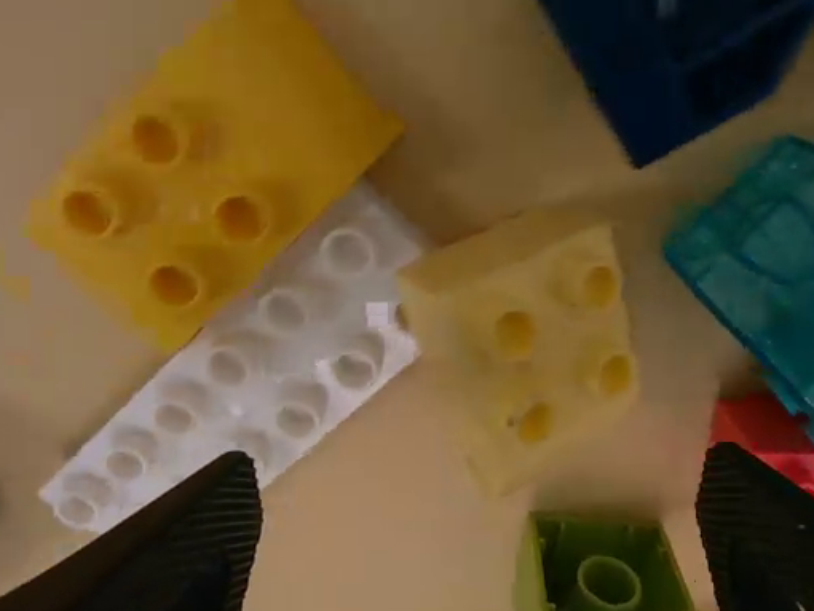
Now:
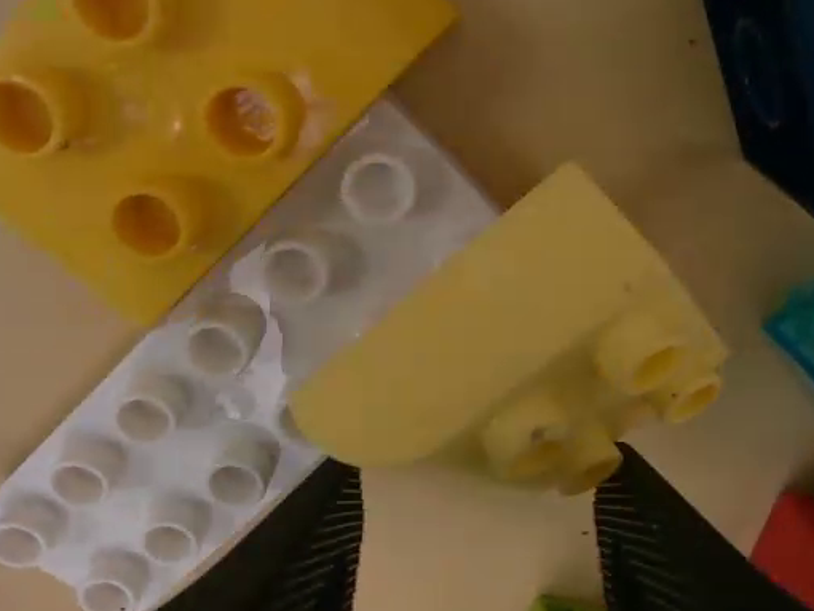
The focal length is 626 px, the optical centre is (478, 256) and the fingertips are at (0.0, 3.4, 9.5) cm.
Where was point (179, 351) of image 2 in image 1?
[201, 369]
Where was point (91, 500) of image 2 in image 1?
[134, 476]
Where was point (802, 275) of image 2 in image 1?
[683, 208]
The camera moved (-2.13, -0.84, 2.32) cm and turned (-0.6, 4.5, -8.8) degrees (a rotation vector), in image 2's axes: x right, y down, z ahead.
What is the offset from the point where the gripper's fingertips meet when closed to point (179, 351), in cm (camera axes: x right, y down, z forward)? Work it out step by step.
In image 1: (201, 369)
Lens distortion: small
With the camera's turn undone = (201, 369) rotated by (0.6, -4.5, 8.8) degrees = (126, 317)
Parallax in x = 126 − 179 = -53 px
Pixels from centre = 126 − 478 = -352 px
Depth = (focal length × move right − pixels from centre × move ahead) / parallax = (626 × (-2.13) − (-352) × 2.32) / (-53) = (-1333.38 − (-816.64)) / (-53) = -516.74 / (-53) = 9.7 cm
Right of the camera = (x − centre x) × depth / focal length = (179 − 478) × 9.7 / 626 = -4.6 cm
Down from the camera = (y − centre y) × depth / focal length = (351 − 256) × 9.7 / 626 = 1.5 cm
Offset = (right, down, depth) − fingertips = (-4.6, 1.5, 9.7) − (0.0, 3.4, 9.5) = (-4.6, -1.9, 0.2) cm
Between the fingers? maybe
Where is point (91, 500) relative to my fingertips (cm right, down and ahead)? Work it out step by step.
In image 1: (134, 476)
Lens distortion: small
With the camera's turn undone = (134, 476) rotated by (0.6, -4.5, 8.8) degrees = (37, 418)
Parallax in y = 418 − 500 = -82 px
Pixels from centre = 418 − 256 = 162 px
Depth = (focal length × move down − pixels from centre × move ahead) / parallax = (626 × (-0.84) − 162 × 2.32) / (-82) = (-525.84 − 375.84) / (-82) = -901.68 / (-82) = 11.0 cm
Right of the camera = (x − centre x) × depth / focal length = (91 − 478) × 11.0 / 626 = -6.8 cm
Down from the camera = (y − centre y) × depth / focal length = (500 − 256) × 11.0 / 626 = 4.3 cm
Offset = (right, down, depth) − fingertips = (-6.8, 4.3, 11.0) − (0.0, 3.4, 9.5) = (-6.8, 0.9, 1.5) cm
Between the fingers? no
